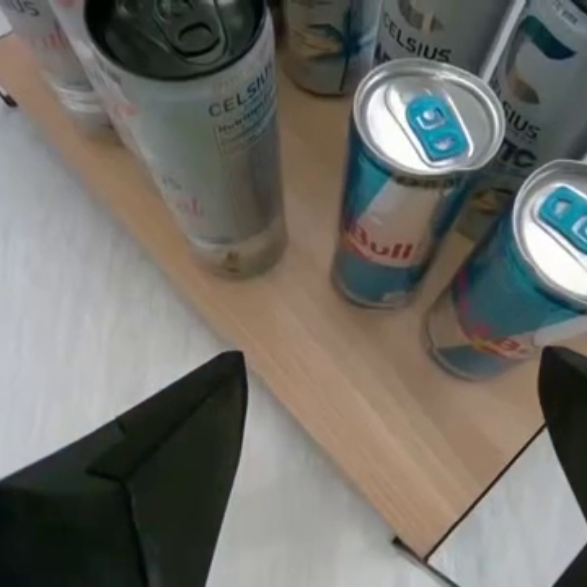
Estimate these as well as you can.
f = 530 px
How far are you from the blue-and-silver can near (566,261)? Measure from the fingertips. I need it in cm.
8.5cm
